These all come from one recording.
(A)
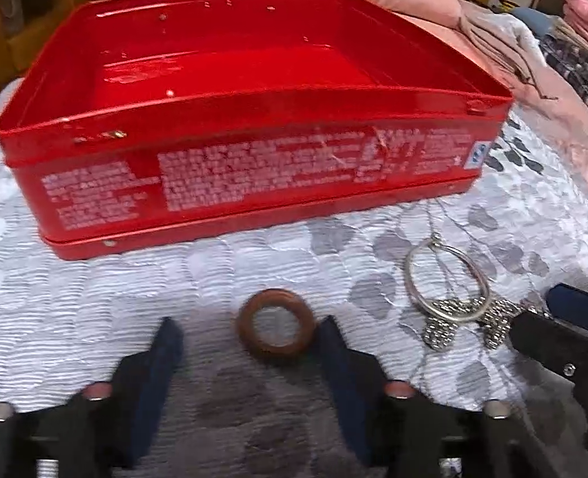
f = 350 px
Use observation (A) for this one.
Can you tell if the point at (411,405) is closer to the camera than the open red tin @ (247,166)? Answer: yes
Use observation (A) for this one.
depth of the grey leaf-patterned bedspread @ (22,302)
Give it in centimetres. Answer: 11.2 centimetres
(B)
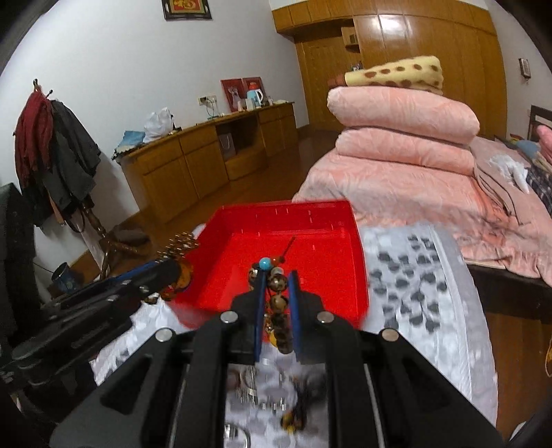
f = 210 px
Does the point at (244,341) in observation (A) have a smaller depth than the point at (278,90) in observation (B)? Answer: yes
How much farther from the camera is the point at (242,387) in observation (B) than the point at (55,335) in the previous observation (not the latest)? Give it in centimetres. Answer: 7.7 centimetres
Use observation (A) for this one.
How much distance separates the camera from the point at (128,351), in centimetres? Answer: 11.1 centimetres
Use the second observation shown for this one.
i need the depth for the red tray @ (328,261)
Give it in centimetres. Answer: 33.2 centimetres
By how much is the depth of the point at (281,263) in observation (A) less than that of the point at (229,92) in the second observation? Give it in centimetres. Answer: 200.4 centimetres
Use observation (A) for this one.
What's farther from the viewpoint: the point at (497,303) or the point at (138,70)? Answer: the point at (138,70)
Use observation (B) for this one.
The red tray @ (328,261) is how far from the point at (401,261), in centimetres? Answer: 12.2 centimetres
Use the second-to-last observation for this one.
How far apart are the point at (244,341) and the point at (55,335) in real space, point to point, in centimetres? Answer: 7.6 centimetres
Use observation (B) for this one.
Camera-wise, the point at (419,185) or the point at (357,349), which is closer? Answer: the point at (357,349)
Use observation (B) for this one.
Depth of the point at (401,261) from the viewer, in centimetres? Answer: 29.2 centimetres
